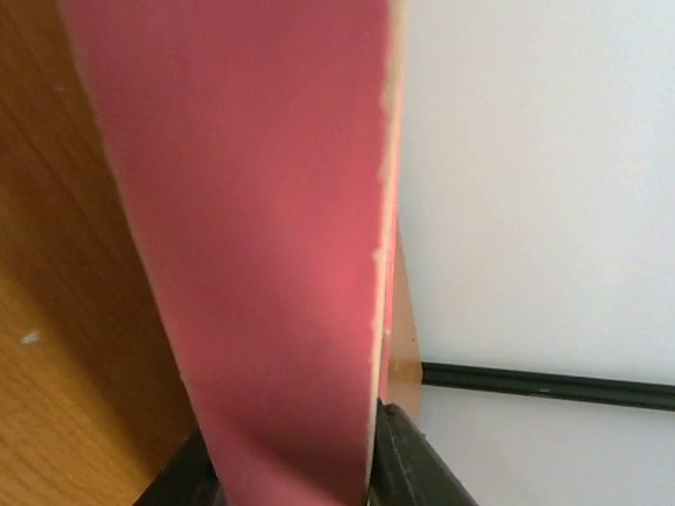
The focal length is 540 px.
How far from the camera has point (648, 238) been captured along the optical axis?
672 millimetres

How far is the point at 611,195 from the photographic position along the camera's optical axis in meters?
0.640

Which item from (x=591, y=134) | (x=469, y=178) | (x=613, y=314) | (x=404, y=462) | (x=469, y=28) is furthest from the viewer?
(x=613, y=314)

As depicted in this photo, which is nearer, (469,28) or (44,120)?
(44,120)

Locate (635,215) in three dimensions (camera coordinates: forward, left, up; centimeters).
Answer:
(65.3, -34.7, 4.4)

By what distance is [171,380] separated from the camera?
0.705 feet

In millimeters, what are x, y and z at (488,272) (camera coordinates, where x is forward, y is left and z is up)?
(775, -210, -28)

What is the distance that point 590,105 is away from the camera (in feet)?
1.859

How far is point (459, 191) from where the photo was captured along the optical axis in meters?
0.682

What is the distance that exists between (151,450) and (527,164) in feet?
1.797

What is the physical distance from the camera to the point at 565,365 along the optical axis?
88.7cm

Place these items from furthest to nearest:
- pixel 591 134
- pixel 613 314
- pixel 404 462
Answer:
pixel 613 314
pixel 591 134
pixel 404 462

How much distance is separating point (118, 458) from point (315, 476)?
0.142 m

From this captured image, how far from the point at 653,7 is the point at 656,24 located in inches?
0.63

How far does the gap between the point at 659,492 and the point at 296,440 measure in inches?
35.84

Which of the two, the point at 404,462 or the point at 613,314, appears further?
the point at 613,314

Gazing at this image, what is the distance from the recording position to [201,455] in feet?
0.237

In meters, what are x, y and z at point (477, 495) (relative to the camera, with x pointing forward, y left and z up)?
(0.822, -0.207, -0.361)

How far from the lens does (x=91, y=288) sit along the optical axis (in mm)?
170

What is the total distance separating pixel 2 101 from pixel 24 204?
28mm

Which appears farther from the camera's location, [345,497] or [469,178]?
[469,178]

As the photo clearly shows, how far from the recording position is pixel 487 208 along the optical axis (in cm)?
69.2

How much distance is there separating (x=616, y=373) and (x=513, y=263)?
0.944ft
